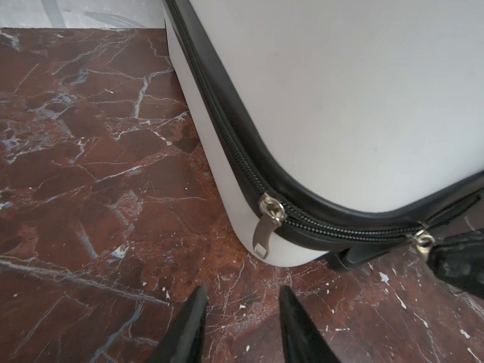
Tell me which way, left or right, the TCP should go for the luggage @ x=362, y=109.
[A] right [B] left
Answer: A
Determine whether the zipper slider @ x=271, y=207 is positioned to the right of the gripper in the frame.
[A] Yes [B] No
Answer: A
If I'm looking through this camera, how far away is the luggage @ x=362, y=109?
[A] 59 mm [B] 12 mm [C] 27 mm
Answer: A
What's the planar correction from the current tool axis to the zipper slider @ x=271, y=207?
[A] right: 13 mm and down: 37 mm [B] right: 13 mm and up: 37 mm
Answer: B
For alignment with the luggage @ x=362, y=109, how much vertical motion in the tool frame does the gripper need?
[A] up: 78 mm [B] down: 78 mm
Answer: A
